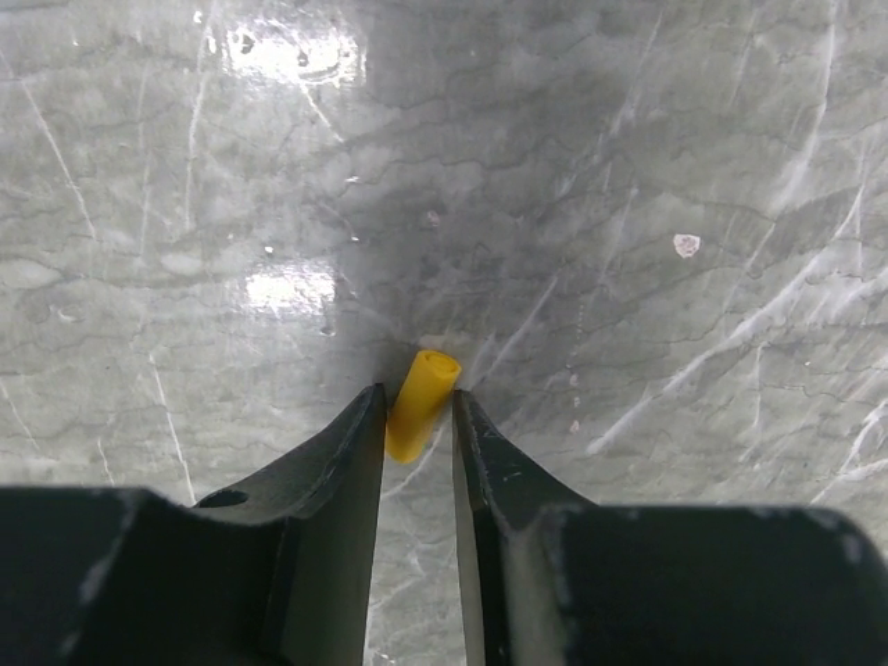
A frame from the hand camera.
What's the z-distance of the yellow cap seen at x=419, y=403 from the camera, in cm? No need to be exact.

15 centimeters

